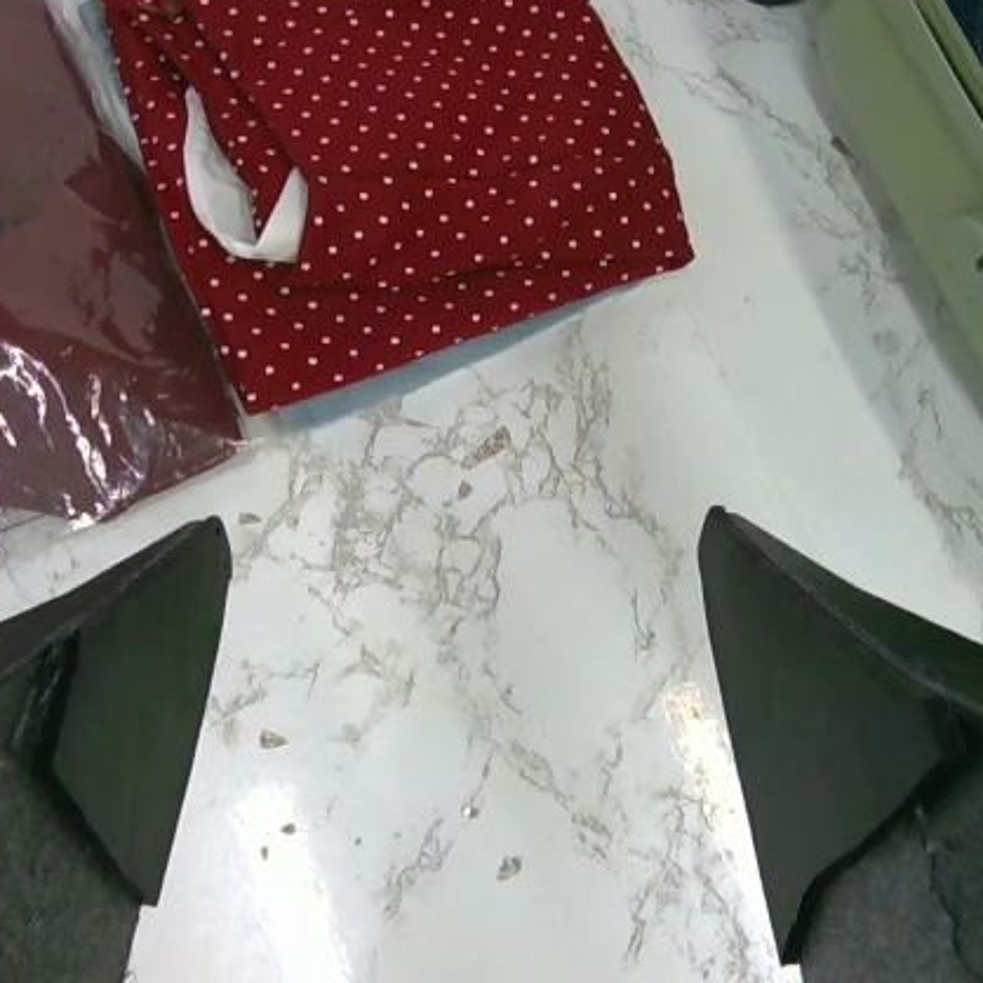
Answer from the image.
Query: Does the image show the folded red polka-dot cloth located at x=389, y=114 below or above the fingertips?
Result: above
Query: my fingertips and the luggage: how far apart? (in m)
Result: 0.29 meters
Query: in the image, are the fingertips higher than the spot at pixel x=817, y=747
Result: yes
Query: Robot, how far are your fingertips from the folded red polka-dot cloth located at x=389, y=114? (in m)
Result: 0.28 meters
